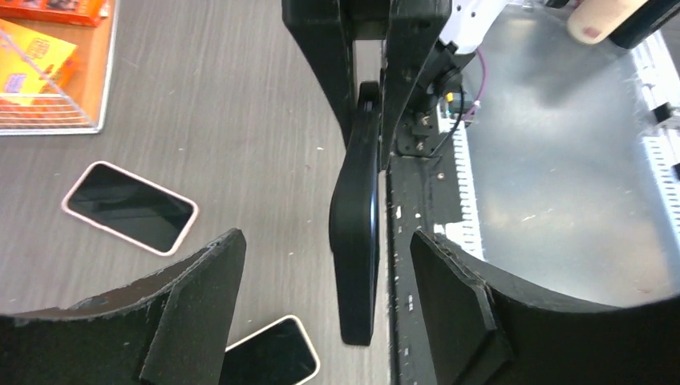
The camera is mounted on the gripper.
Query: I'm curious how long the phone at x=131, y=208 is.
[A] 0.080m
[B] 0.021m
[C] 0.041m
[D] 0.155m
Result: D
Query: the phone at x=131, y=208 how wide
[A] 0.112m
[B] 0.077m
[C] 0.053m
[D] 0.162m
Result: B
Query: How far is the phone at x=131, y=208 from where the picture was taken?
[A] 0.434m
[B] 0.776m
Result: A
